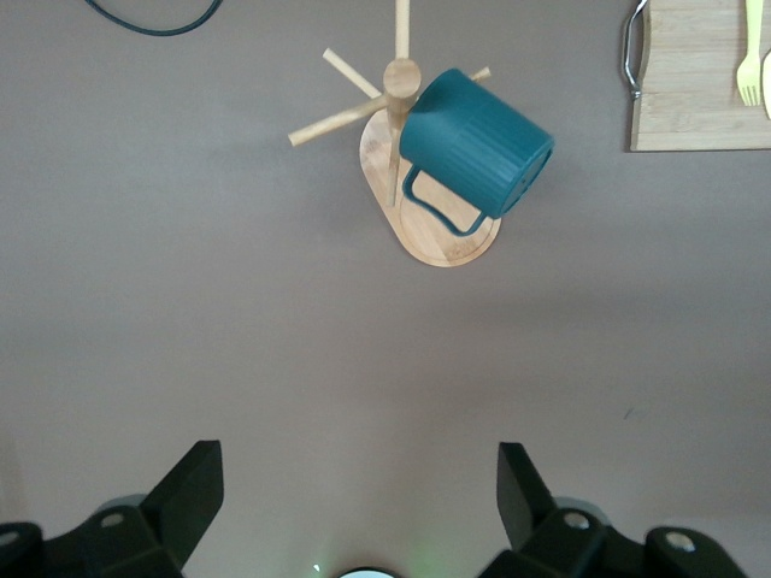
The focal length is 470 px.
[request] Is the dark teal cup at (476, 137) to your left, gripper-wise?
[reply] no
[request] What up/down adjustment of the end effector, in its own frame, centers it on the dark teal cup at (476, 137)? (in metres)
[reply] up: 0.158
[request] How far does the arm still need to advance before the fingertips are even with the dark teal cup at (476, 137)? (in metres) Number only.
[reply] 0.179
